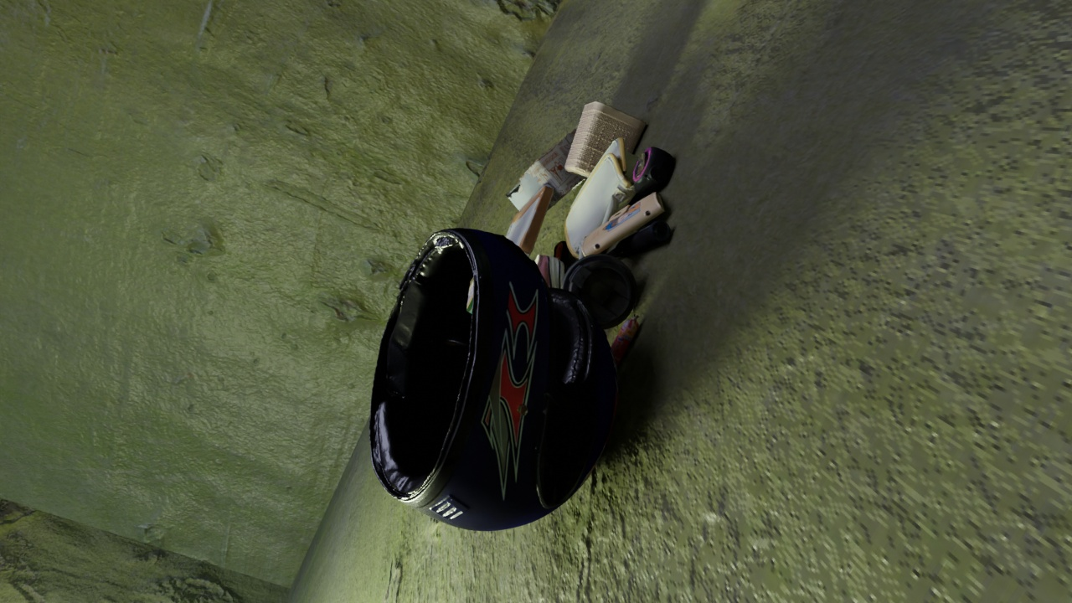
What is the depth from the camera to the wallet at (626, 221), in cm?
99.7
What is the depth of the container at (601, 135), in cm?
122.5
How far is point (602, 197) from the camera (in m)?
1.079
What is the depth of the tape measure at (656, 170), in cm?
102.1
